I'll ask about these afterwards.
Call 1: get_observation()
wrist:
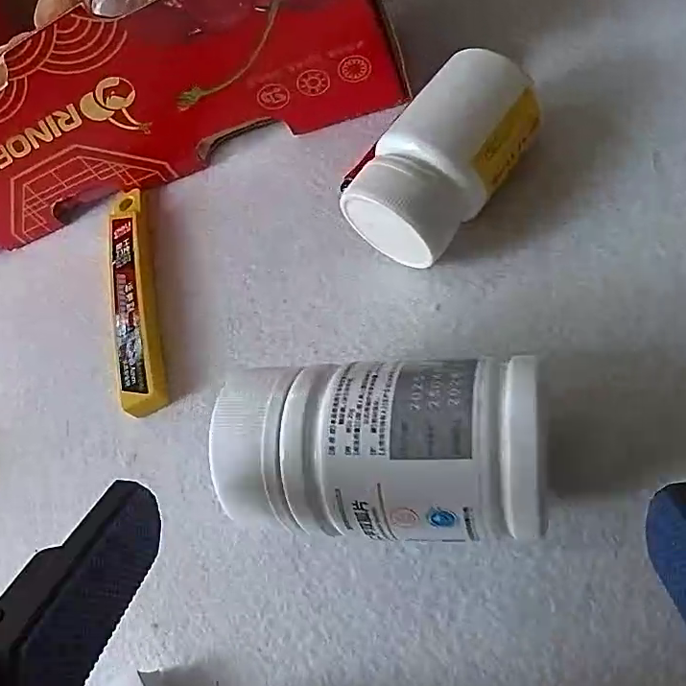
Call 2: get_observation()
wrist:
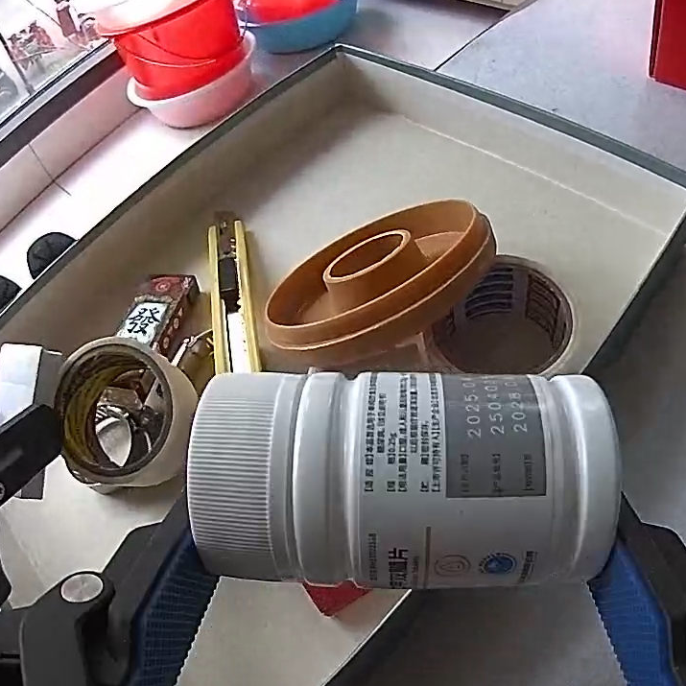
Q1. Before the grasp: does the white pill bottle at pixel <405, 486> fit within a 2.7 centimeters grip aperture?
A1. no

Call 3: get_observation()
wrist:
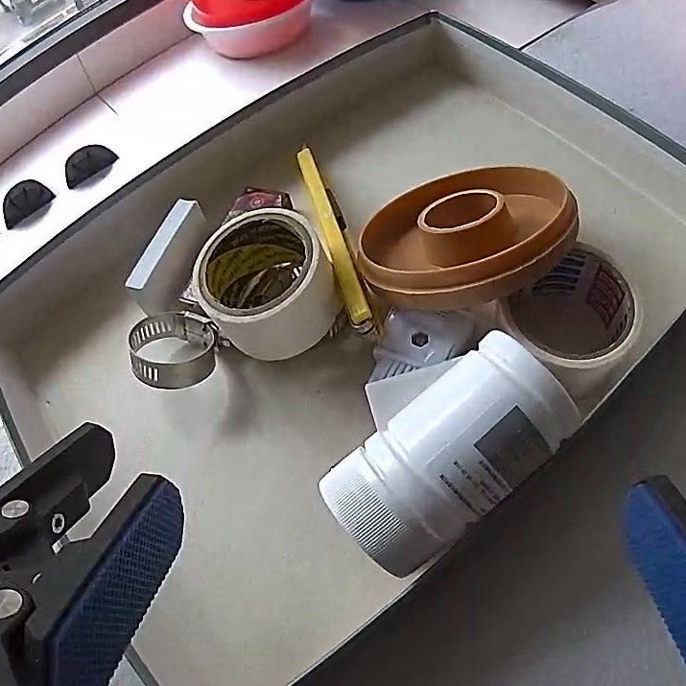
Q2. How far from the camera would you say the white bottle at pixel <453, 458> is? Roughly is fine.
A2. Approximately 15 centimeters.

